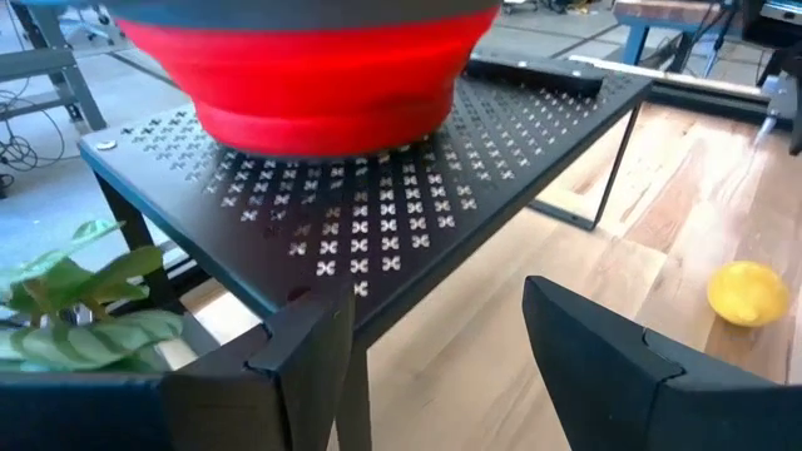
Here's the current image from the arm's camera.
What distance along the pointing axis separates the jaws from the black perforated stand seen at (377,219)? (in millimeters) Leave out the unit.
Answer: 64
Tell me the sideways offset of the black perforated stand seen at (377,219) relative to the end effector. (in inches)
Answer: 0.8 to the left
